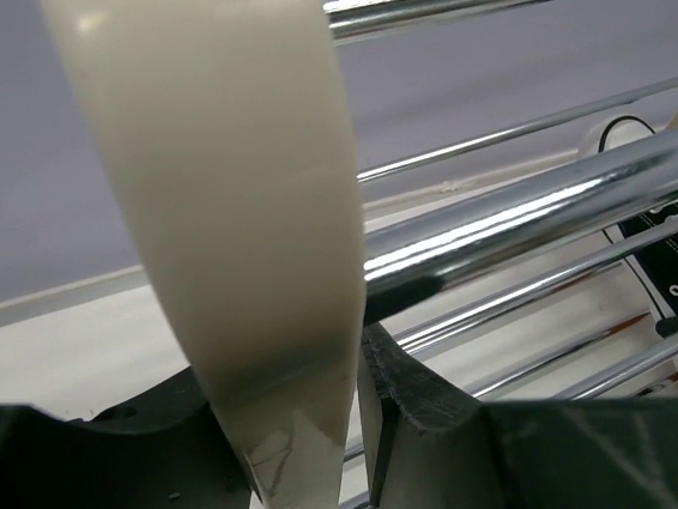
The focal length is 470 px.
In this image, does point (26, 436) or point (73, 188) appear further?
point (73, 188)

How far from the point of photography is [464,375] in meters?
0.41

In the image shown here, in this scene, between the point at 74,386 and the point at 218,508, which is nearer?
the point at 218,508

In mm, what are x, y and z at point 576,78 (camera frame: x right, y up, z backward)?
(260, 192, -518)

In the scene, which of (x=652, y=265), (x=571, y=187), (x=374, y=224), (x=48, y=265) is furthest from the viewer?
(x=374, y=224)

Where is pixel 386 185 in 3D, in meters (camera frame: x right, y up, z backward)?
(0.054, 0.079, -0.538)

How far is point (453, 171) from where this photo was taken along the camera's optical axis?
0.57 meters

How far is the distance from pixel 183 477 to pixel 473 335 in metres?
0.40

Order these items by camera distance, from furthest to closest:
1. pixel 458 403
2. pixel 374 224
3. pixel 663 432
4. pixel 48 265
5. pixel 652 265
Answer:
pixel 374 224, pixel 48 265, pixel 652 265, pixel 458 403, pixel 663 432

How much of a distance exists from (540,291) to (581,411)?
18.32 inches

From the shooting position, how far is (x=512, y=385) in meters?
0.41

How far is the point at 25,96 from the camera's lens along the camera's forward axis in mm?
313

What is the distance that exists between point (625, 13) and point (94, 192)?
54.2 centimetres

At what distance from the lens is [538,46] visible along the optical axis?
461mm

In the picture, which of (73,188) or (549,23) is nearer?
(73,188)

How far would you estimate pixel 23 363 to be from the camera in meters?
0.41

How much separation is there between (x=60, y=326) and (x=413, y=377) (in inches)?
17.36

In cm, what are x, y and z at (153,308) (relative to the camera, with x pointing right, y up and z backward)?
(-17.8, -5.2, -44.7)

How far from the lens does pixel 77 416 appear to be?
37.7 centimetres

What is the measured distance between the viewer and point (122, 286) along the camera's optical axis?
46.3 centimetres

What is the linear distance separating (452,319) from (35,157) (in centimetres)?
36.7

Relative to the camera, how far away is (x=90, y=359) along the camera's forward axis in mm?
410

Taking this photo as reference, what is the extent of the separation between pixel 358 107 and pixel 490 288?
0.703 feet
